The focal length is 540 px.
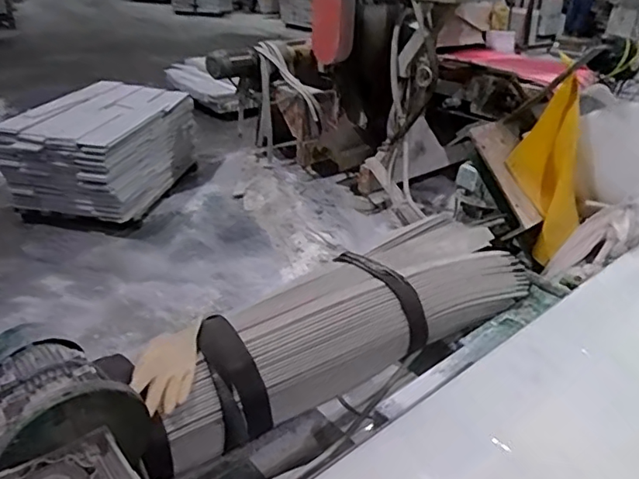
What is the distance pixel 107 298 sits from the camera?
7.620ft

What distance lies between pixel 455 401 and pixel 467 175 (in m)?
1.539

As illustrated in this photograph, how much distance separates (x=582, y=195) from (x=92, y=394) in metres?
1.209

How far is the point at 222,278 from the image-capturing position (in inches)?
96.48

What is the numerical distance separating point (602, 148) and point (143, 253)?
6.661ft

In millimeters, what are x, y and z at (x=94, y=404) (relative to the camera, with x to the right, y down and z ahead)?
(-287, 211, 694)

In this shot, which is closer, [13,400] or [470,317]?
[13,400]

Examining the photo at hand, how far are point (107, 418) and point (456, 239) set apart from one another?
90.4cm

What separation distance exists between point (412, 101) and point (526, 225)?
1.490 meters

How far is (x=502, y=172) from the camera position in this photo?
1.390 meters

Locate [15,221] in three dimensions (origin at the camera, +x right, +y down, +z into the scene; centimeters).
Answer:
(-144.6, -8.7, 258.3)

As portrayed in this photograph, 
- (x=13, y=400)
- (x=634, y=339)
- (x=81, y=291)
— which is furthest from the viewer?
(x=81, y=291)

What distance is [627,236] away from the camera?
130.1 centimetres

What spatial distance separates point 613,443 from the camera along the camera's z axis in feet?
2.603

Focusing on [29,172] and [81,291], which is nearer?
[81,291]

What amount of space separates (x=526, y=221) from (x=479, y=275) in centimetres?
27.0

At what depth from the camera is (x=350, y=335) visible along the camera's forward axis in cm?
107.9

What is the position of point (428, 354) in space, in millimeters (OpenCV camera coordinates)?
(238, 252, 1190)

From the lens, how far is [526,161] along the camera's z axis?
1409 mm

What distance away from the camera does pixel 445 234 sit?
1350 millimetres

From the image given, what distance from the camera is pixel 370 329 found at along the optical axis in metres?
1.089

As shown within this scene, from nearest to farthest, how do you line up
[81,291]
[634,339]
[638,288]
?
[634,339] → [638,288] → [81,291]
